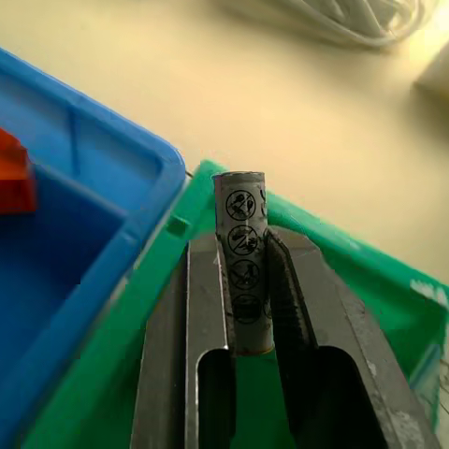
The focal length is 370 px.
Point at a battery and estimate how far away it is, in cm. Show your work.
Position in the image: (240, 194)
Opposite edges: (239, 172), (248, 355)
Apparent size = √((248 − 239)² + (355 − 172)²) = 183 px
Actual size ≈ 4.6 cm
Depth = focal length × actual size / apparent size = 370 × 4.6 / 183 = 9.3 cm
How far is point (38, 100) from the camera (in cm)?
17.9
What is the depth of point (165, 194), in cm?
15.5
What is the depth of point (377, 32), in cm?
32.7
